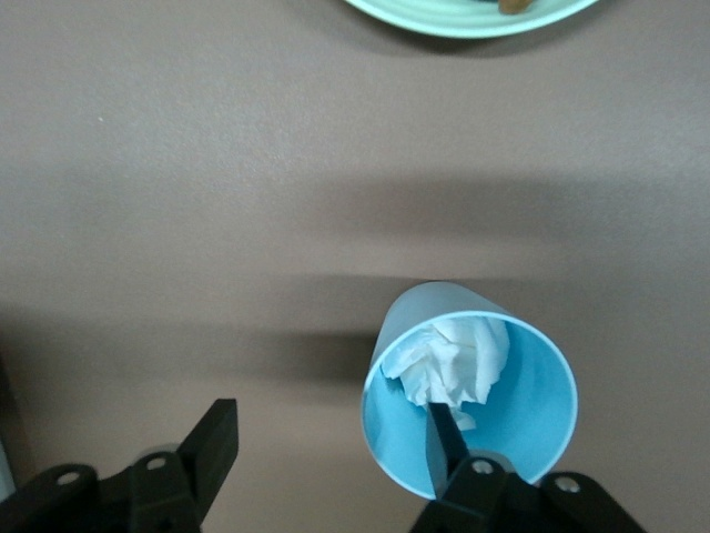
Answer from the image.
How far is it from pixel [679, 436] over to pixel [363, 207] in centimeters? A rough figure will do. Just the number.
22
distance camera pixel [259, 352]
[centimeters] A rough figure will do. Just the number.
24
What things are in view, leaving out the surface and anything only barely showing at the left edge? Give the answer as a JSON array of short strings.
["light blue cup", "crumpled white tissue", "pale green plate", "small brown item on the plate", "black gripper fingers"]
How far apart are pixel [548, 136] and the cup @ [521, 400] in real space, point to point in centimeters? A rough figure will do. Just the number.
13
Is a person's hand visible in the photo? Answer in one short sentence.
No, there is no person's hand in view.
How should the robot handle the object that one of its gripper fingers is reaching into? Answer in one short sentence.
Grip the cup gently by its rim and keep it steady so the tissue inside doesn't fall out.
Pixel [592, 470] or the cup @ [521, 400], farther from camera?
pixel [592, 470]
